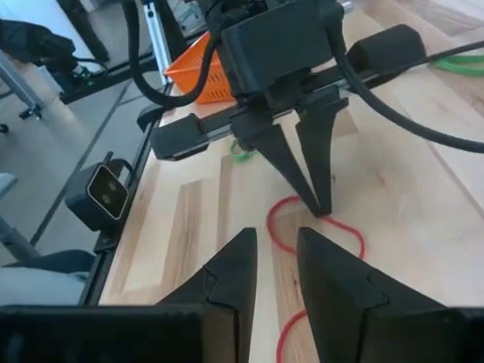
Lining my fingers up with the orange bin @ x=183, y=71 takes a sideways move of 0.089 m left.
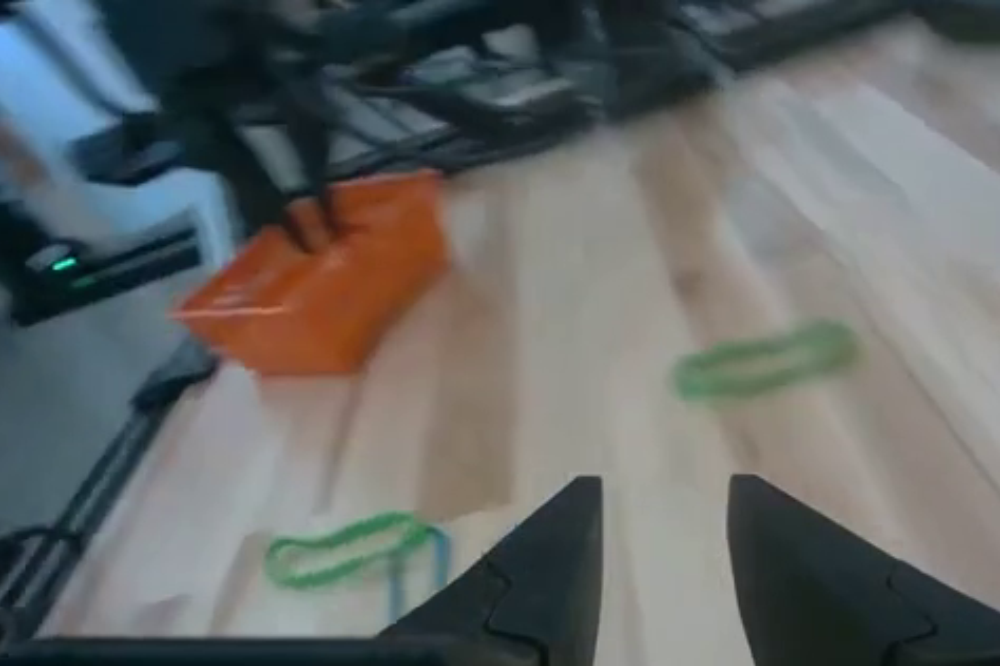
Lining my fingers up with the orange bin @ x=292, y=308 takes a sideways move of 0.170 m left.
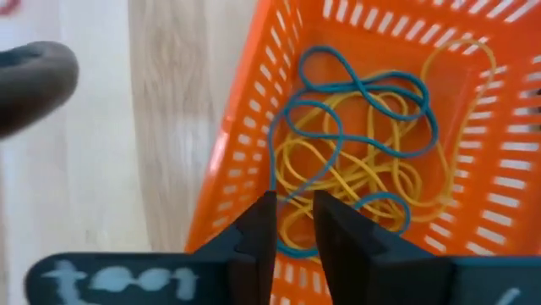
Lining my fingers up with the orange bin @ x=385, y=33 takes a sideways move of 0.047 m right.
